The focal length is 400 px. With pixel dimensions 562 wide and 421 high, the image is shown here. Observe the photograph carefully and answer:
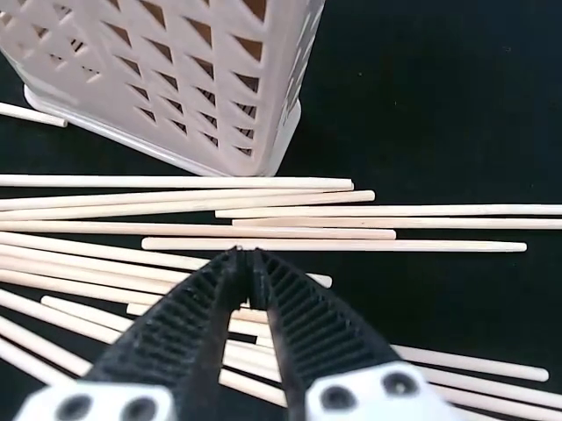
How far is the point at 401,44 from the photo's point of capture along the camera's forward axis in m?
0.254

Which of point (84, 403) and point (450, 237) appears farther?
point (450, 237)

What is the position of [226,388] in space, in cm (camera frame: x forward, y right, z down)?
(17.3, -2.2, 7.9)

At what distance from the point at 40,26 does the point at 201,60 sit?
0.067 metres

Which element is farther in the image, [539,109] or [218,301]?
[539,109]

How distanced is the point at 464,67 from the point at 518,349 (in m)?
0.166

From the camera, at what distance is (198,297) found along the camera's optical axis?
0.110 m

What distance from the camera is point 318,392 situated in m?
0.075

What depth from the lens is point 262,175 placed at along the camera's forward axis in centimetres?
20.5

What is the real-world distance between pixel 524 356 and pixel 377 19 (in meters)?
0.211

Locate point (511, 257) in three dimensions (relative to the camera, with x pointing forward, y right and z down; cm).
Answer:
(20.3, 11.9, 2.7)

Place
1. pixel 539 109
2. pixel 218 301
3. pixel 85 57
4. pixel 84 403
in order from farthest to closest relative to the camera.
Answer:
pixel 539 109, pixel 85 57, pixel 218 301, pixel 84 403

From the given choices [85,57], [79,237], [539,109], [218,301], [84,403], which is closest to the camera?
[84,403]

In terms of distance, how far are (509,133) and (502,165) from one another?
23mm

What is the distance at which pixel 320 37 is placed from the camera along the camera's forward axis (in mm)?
252

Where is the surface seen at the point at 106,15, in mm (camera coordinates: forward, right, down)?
(131, -56, -62)

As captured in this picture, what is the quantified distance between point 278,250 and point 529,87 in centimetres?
19.0

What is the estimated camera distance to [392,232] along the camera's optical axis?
201 mm

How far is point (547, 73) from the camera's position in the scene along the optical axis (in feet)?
0.830

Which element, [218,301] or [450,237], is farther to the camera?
[450,237]

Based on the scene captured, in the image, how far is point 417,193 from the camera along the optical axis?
0.213m

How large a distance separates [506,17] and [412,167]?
144mm

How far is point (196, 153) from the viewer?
19.5cm
